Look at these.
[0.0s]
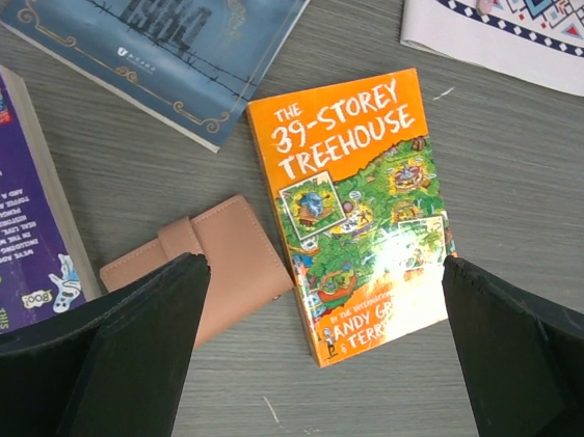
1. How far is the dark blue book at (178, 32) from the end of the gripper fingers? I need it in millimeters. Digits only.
200
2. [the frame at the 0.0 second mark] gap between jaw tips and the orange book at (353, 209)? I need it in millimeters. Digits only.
154
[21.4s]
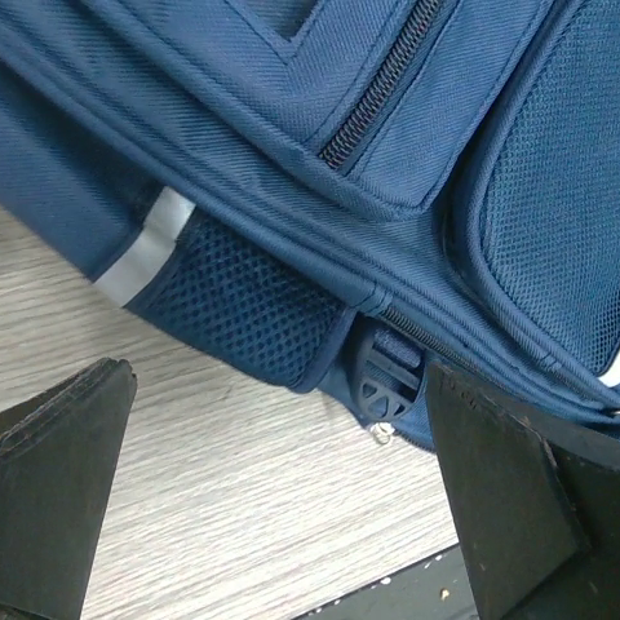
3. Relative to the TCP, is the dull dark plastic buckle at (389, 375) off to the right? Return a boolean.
True
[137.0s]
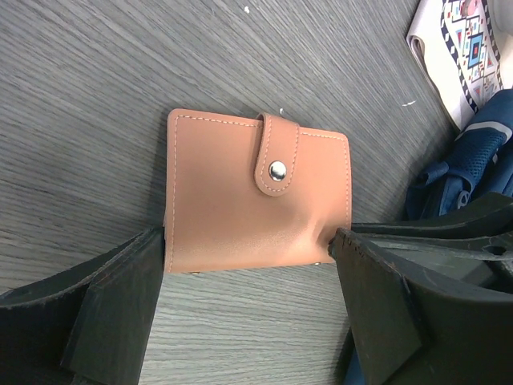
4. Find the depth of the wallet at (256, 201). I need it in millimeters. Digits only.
154
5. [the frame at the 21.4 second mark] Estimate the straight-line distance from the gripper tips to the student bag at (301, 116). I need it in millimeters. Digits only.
72
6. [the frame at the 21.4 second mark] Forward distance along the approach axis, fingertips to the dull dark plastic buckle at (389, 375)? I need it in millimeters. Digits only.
14
